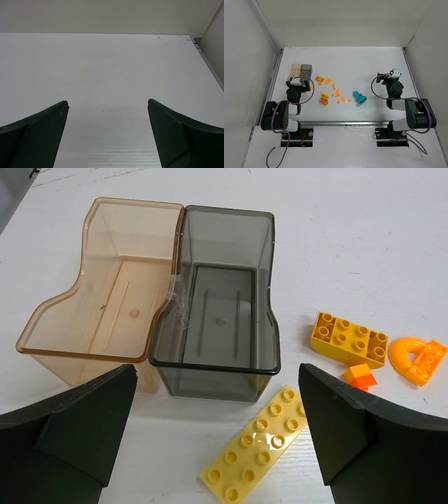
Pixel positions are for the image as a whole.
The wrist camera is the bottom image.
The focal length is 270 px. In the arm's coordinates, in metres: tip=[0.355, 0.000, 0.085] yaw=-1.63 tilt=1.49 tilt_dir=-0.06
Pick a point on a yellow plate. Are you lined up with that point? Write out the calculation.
Yellow plate: at (260, 444)
Where the gripper would land if it went straight down: (213, 415)
Offset right in the image ≈ 0.033 m
Offset up in the image ≈ -0.023 m
Image right, in the arm's axes = (cos(yaw), sin(yaw)) = (cos(-1.63), sin(-1.63)) = (-0.059, -0.998)
Image up, in the arm's axes = (-sin(yaw), cos(yaw)) = (0.998, -0.059)
Move = offset right · image right + offset up · image up = 0.033 · (-0.059, -0.998) + (-0.023) · (0.998, -0.059) = (-0.025, -0.032) m
Target = tip + move = (0.355, 0.000) + (-0.025, -0.032) = (0.330, -0.032) m
Length of the move = √((-0.025)² + (-0.032)²) = 0.041 m
Lined up (within 0.02 m)? 0.041 ≥ 0.02, so no
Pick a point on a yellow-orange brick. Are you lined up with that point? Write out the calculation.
Yellow-orange brick: at (348, 338)
Where the gripper would land if it went straight down: (213, 415)
Offset right in the image ≈ 0.114 m
Offset up in the image ≈ 0.062 m
Image right, in the arm's axes = (cos(yaw), sin(yaw)) = (cos(-1.63), sin(-1.63)) = (-0.059, -0.998)
Image up, in the arm's axes = (-sin(yaw), cos(yaw)) = (0.998, -0.059)
Move = offset right · image right + offset up · image up = 0.114 · (-0.059, -0.998) + 0.062 · (0.998, -0.059) = (0.055, -0.117) m
Target = tip + move = (0.355, 0.000) + (0.055, -0.117) = (0.410, -0.117) m
Length of the move = √(0.055² + (-0.117)²) = 0.129 m
Lined up (within 0.02 m)? 0.129 ≥ 0.02, so no
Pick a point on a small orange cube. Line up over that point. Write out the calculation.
Small orange cube: at (360, 376)
Where the gripper would land if it went straight down: (213, 415)
Offset right in the image ≈ 0.117 m
Offset up in the image ≈ 0.029 m
Image right, in the arm's axes = (cos(yaw), sin(yaw)) = (cos(-1.63), sin(-1.63)) = (-0.059, -0.998)
Image up, in the arm's axes = (-sin(yaw), cos(yaw)) = (0.998, -0.059)
Move = offset right · image right + offset up · image up = 0.117 · (-0.059, -0.998) + 0.029 · (0.998, -0.059) = (0.022, -0.118) m
Target = tip + move = (0.355, 0.000) + (0.022, -0.118) = (0.377, -0.118) m
Length of the move = √(0.022² + (-0.118)²) = 0.120 m
Lined up already (within 0.02 m)? 0.120 ≥ 0.02, so no
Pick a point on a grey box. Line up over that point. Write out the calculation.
Grey box: at (220, 311)
Where the gripper would land if it went straight down: (213, 415)
Offset right in the image ≈ 0.004 m
Offset up in the image ≈ 0.099 m
Image right, in the arm's axes = (cos(yaw), sin(yaw)) = (cos(-1.63), sin(-1.63)) = (-0.059, -0.998)
Image up, in the arm's axes = (-sin(yaw), cos(yaw)) = (0.998, -0.059)
Move = offset right · image right + offset up · image up = 0.004 · (-0.059, -0.998) + 0.099 · (0.998, -0.059) = (0.099, -0.010) m
Target = tip + move = (0.355, 0.000) + (0.099, -0.010) = (0.454, -0.010) m
Length of the move = √(0.099² + (-0.010)²) = 0.100 m
Lined up already (within 0.02 m)? 0.100 ≥ 0.02, so no
